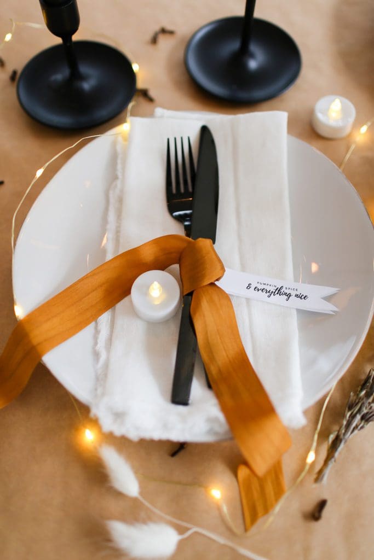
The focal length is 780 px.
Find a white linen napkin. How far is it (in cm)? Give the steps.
Location: (237, 250)
Edges: (172, 438), (226, 116)
Span in pixels = √((226 - 172)² + (438 - 116)²) = 326 px
Real span ≈ 25.2 cm
Depth = focal length × real span / span in pixels = 780 × 25.2 / 326 = 60.3 cm
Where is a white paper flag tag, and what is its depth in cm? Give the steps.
Location: (278, 292)
Edges: (216, 281), (337, 308)
Span in pixels = √((337 - 216)² + (308 - 281)²) = 124 px
Real span ≈ 9.3 cm
Depth = focal length × real span / span in pixels = 780 × 9.3 / 124 = 58.5 cm
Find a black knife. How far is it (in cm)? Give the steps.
Location: (199, 230)
Edges: (180, 402), (207, 127)
Span in pixels = √((207 - 180)² + (402 - 127)²) = 276 px
Real span ≈ 21.8 cm
Depth = focal length × real span / span in pixels = 780 × 21.8 / 276 = 61.6 cm
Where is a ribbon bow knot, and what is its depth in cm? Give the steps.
Location: (200, 265)
Edges: (184, 295), (207, 239)
Span in pixels = √((207 - 184)² + (295 - 239)²) = 61 px
Real span ≈ 4.4 cm
Depth = focal length × real span / span in pixels = 780 × 4.4 / 61 = 56.3 cm
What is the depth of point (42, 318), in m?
0.569
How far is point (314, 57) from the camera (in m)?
0.794
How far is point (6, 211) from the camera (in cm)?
70.6
